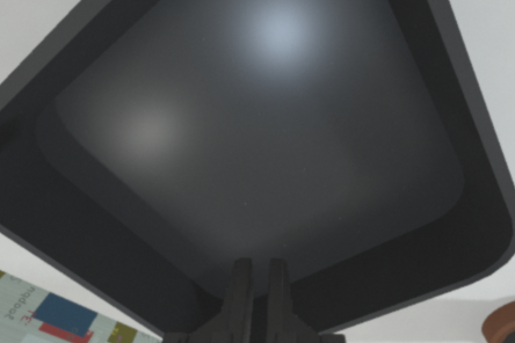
The remaining forward travel before the fingers are even with the bin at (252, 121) is 11.1 centimeters.
Relative to my fingers, the bin is on my left.
From the hand's current position, the spot at (300, 102) is to the right.
